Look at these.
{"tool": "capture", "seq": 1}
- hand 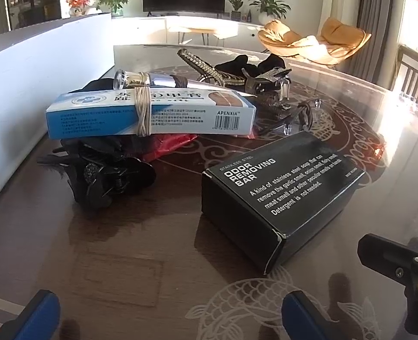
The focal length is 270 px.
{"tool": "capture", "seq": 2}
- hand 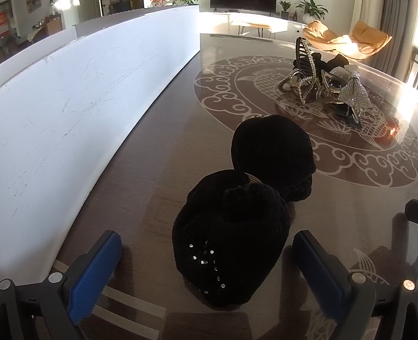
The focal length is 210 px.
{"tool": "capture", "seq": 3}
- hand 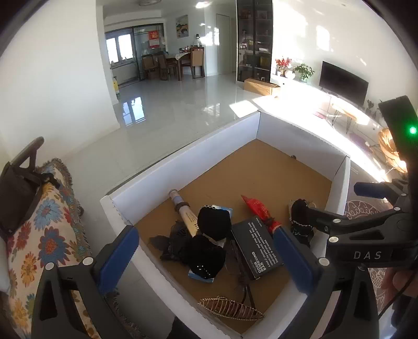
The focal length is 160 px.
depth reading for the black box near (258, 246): 23.4 cm
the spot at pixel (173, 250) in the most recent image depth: 24.6 cm
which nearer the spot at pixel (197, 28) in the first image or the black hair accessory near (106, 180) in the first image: The black hair accessory near (106, 180) in the first image
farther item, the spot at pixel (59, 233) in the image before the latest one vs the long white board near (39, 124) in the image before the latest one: The spot at pixel (59, 233) in the image before the latest one
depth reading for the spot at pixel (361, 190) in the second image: 14.1 cm
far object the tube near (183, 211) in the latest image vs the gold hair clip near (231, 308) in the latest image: The tube
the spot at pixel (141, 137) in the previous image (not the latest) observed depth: 18.3 cm
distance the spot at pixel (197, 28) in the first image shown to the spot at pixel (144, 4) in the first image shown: 71.2 cm
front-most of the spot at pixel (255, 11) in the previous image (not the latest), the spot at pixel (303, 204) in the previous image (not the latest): The spot at pixel (303, 204) in the previous image (not the latest)
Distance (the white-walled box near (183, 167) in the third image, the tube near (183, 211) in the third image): 9.0 cm
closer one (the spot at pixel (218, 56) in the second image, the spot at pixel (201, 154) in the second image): The spot at pixel (201, 154) in the second image
